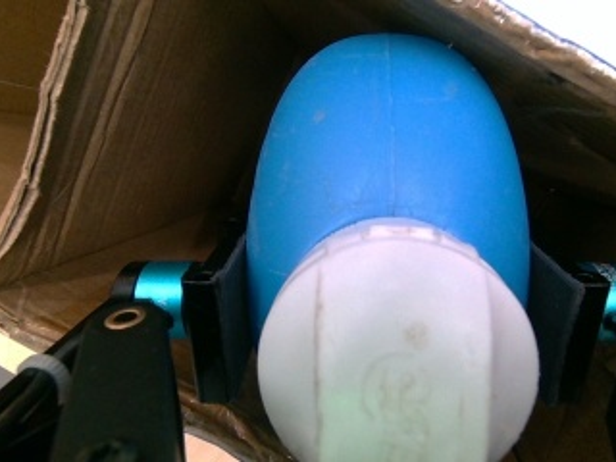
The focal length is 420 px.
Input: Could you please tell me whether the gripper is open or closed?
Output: The gripper's jaws are partly open, with an object held between them.
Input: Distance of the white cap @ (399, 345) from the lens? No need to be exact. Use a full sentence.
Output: As far as I can tell, the white cap @ (399, 345) is 5 cm from the camera.
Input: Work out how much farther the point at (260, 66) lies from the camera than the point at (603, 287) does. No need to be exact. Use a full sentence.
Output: With the point at (603, 287) set to zero depth, the point at (260, 66) sits at 11 cm.
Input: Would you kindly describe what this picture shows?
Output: A black gripper with teal parts has its padded jaws on either side of a blue plastic bottle with a white cap, inside a cardboard box.
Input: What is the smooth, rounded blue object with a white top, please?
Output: A plastic bottle
